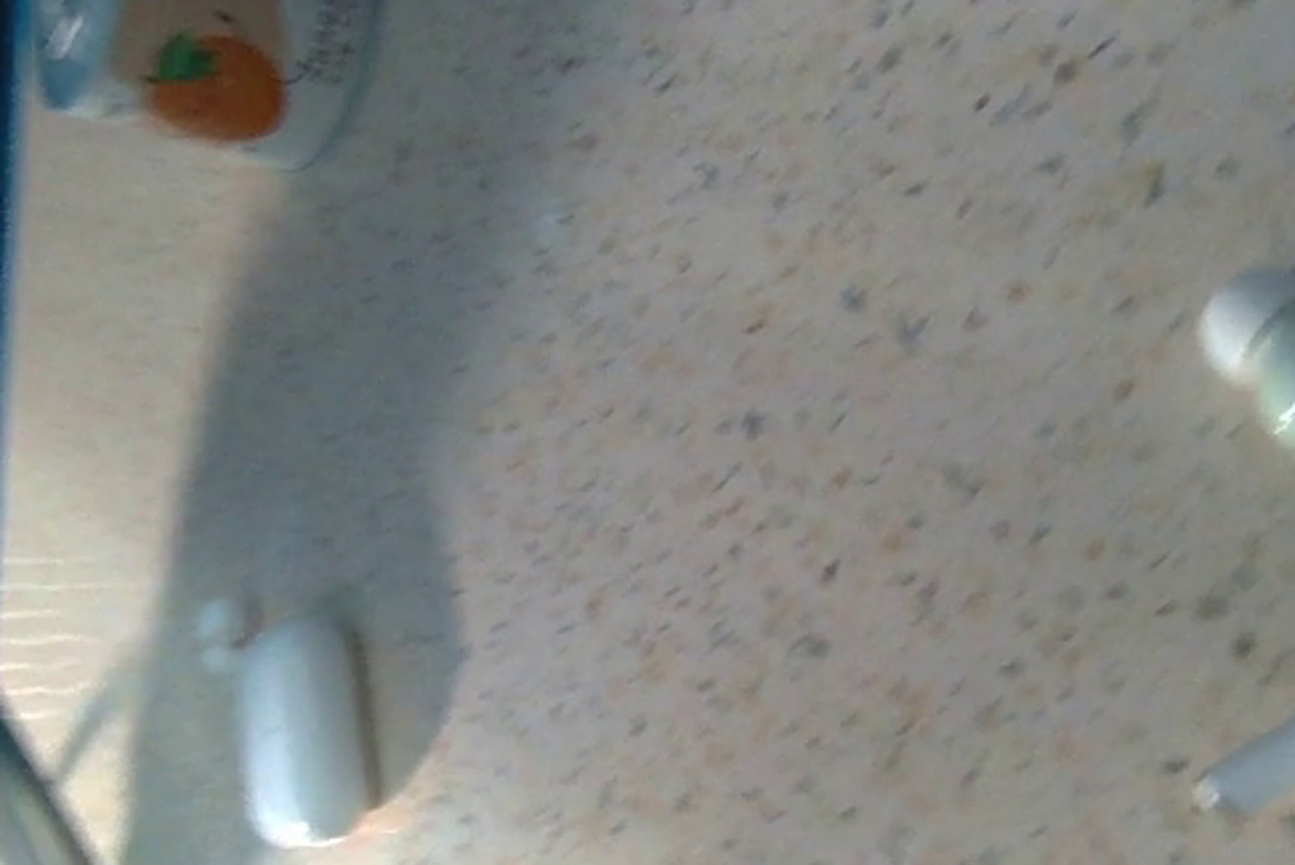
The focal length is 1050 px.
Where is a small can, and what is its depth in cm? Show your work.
Pixel: (222, 41)
Edges: (38, 55), (370, 55)
Span in pixels = 370 − 38 = 332 px
Physical span ≈ 8.4 cm
Depth = focal length × physical span / span in pixels = 1050 × 8.4 / 332 = 26.6 cm
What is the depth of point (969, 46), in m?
0.145
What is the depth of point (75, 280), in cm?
46.0
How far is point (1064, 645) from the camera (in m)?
0.137
